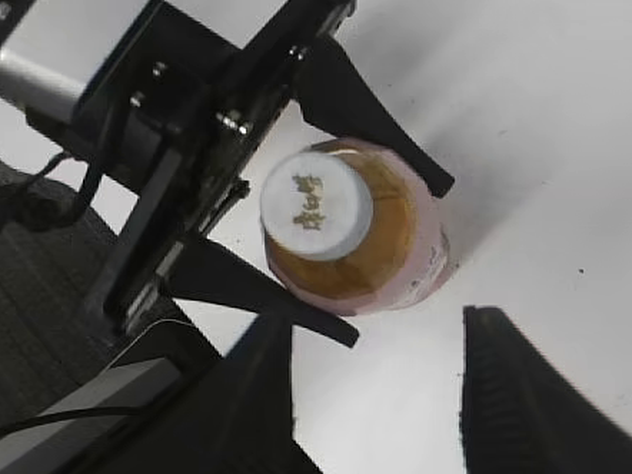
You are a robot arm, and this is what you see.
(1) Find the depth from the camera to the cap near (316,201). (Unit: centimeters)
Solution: 19.4 cm
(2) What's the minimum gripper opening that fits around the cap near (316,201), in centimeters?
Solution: 3.2 cm
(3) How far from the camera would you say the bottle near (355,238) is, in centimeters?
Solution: 20.1 cm
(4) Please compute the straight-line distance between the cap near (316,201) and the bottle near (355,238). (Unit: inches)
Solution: 0.6 in
